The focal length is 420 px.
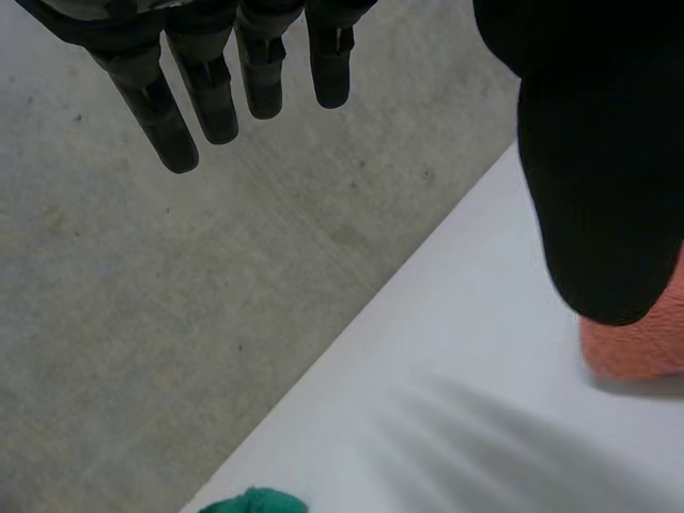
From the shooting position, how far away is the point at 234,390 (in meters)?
0.625

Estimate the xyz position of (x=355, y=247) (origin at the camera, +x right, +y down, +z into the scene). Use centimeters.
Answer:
(2.0, -2.1, 68.6)

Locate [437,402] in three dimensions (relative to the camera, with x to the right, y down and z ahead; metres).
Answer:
(0.077, 0.116, 0.340)

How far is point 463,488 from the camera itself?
0.254m

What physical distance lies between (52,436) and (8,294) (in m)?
0.199

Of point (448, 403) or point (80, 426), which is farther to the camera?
point (80, 426)

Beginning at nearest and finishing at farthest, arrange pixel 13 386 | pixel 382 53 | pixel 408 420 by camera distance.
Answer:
pixel 408 420 < pixel 13 386 < pixel 382 53

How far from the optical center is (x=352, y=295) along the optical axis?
68.2cm

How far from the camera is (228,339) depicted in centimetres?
62.5

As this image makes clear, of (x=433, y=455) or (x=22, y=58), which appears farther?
(x=22, y=58)

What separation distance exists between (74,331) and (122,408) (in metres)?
0.125

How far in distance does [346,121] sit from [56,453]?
63.9 cm

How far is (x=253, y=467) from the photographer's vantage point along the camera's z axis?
516 millimetres

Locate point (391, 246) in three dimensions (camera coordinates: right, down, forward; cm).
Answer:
(8.1, -2.3, 70.4)

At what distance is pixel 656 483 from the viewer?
181 millimetres

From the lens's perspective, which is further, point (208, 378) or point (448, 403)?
point (208, 378)

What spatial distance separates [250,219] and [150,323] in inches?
8.17

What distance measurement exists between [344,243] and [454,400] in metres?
0.390

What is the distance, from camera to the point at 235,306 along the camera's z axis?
630mm

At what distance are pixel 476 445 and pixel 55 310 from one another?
560 mm

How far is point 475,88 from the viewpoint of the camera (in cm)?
75.9

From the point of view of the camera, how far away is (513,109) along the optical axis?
78.0cm

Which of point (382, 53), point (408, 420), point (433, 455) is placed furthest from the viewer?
point (382, 53)
